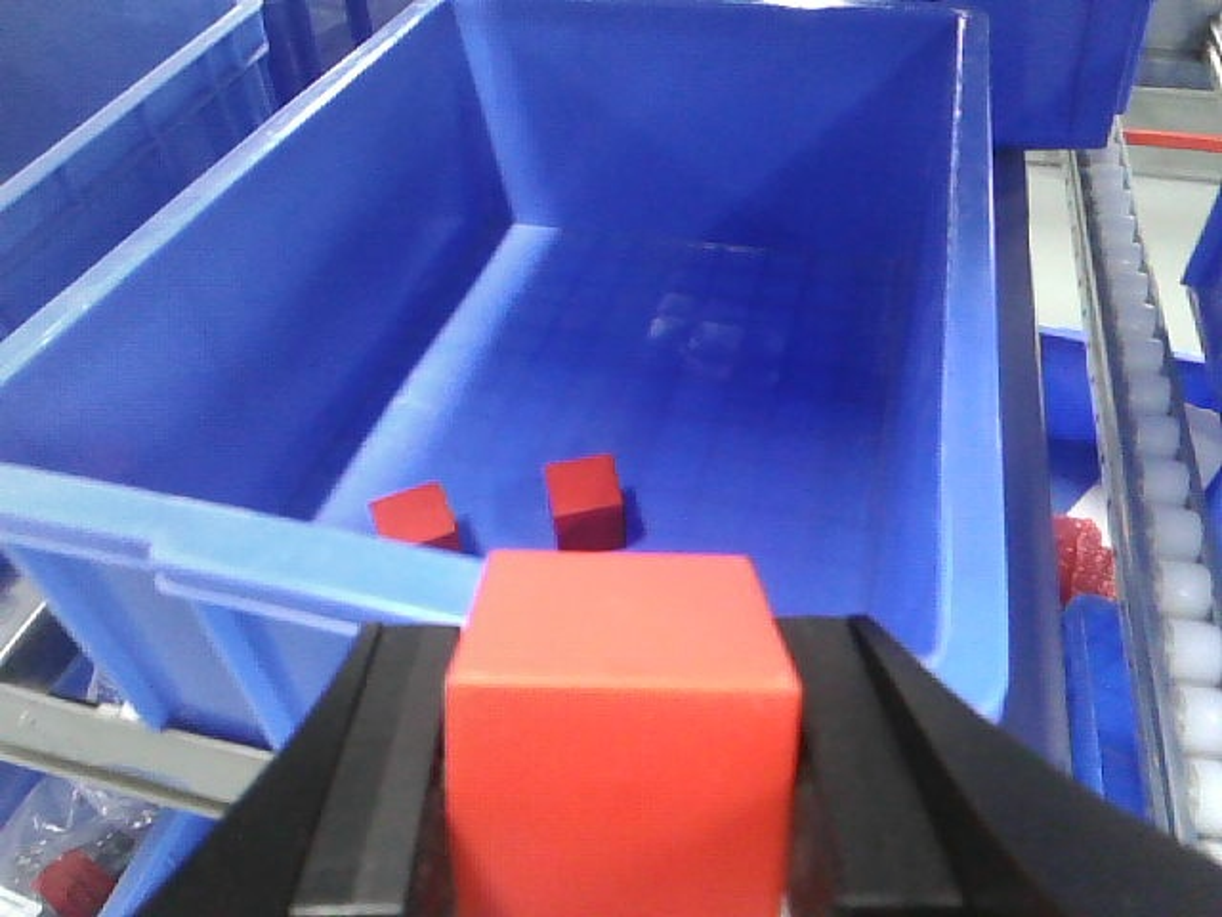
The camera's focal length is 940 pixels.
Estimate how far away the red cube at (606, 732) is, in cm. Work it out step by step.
True size ~ 3.2 cm
Edge pixels: (445, 732), (800, 732)
Apparent size = 800 - 445 = 355 px
Distance from the camera = focal length * true size / apparent size = 940 * 3.2 / 355 = 8.5 cm
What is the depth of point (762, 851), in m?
0.09
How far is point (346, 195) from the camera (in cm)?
54.2
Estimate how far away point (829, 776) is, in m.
0.08
